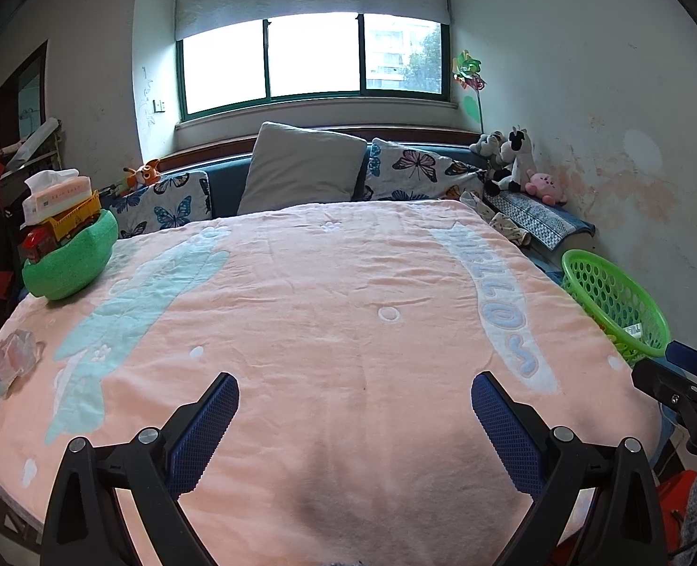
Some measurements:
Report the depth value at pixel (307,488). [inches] approximately 6.6 inches
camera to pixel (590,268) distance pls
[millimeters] approximately 427 millimeters
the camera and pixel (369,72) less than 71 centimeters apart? nope
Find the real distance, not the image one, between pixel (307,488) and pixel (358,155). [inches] approximately 50.6 inches
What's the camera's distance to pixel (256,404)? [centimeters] approximately 23.2 centimeters
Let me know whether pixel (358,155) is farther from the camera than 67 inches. nope
